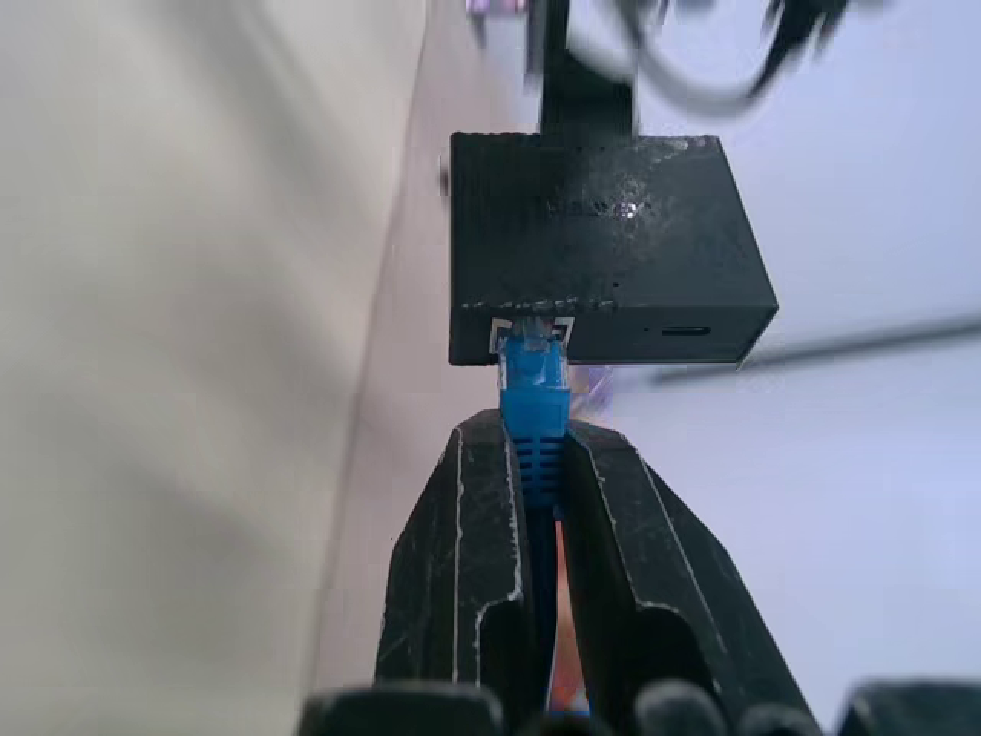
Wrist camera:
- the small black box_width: 0.057 m
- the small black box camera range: 0.113 m
